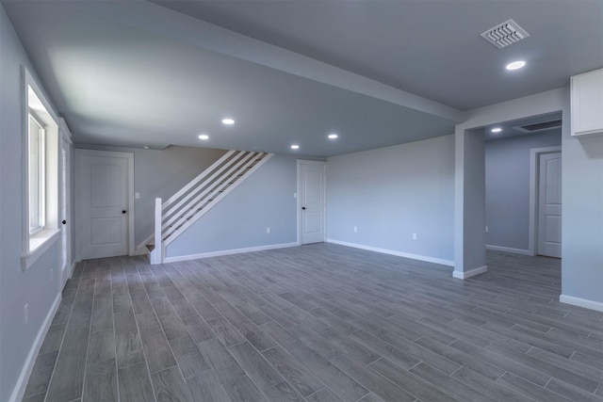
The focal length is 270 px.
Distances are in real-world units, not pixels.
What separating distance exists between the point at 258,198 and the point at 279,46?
429 cm

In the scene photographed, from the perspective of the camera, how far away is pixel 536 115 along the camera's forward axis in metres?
3.24

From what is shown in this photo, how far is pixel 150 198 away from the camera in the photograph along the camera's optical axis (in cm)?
603

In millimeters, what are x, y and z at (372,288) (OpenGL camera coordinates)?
(946, -1165, -3613)

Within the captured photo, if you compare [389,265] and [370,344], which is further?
[389,265]

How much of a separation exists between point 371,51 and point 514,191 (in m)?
5.40

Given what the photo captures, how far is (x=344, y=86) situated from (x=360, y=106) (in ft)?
1.91

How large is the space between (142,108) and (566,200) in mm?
4957

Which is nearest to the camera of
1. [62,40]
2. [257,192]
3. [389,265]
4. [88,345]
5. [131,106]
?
[62,40]

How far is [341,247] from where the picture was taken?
655 cm

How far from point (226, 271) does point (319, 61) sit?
347 centimetres

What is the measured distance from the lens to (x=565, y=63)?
2.48m

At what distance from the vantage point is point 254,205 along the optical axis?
20.2ft

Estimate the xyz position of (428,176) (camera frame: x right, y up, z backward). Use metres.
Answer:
(2.35, 0.45, -5.04)

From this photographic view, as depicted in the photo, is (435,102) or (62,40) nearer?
(62,40)

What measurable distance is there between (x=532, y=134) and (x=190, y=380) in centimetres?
694

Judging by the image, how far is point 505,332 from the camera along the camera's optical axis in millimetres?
2459

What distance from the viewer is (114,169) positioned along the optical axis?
559 cm

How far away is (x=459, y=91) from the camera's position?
10.3 ft

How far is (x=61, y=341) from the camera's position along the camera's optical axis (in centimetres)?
233

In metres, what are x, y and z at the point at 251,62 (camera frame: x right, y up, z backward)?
(-0.38, 1.05, -2.07)

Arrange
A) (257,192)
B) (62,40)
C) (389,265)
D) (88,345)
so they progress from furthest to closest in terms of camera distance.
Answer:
(257,192) > (389,265) > (88,345) > (62,40)

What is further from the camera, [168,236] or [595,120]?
[168,236]
